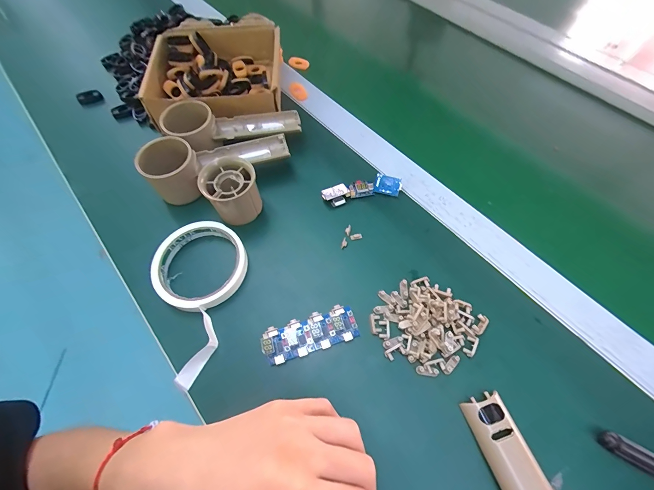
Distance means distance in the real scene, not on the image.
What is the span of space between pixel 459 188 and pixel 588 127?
1.776ft

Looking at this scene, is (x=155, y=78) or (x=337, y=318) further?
(x=155, y=78)

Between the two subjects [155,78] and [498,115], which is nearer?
[155,78]

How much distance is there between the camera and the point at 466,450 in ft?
0.809

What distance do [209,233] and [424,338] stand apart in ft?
0.803

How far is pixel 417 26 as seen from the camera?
1.206 metres

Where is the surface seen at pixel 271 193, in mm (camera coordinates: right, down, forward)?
(-63, -58, 356)

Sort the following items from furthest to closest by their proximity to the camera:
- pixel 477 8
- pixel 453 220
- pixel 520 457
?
pixel 477 8, pixel 453 220, pixel 520 457

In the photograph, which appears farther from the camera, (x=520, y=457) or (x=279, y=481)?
(x=520, y=457)

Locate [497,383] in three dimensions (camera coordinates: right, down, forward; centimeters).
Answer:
(14.9, 12.1, 27.4)

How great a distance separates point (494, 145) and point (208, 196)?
5.057ft

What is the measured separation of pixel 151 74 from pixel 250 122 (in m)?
0.132

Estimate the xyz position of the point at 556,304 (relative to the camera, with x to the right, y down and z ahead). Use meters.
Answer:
(0.220, 0.057, 0.300)

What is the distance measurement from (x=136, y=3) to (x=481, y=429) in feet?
2.099

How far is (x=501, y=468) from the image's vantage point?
0.232 m

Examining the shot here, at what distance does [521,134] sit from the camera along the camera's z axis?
4.789 ft

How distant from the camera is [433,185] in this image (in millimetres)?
370

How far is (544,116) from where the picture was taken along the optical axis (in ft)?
4.464

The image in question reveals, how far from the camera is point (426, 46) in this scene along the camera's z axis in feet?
4.042

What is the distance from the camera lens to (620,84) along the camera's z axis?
1143mm

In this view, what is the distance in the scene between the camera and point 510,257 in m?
0.327

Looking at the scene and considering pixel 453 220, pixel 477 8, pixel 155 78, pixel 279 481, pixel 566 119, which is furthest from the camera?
pixel 566 119

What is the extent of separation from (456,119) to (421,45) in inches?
13.79
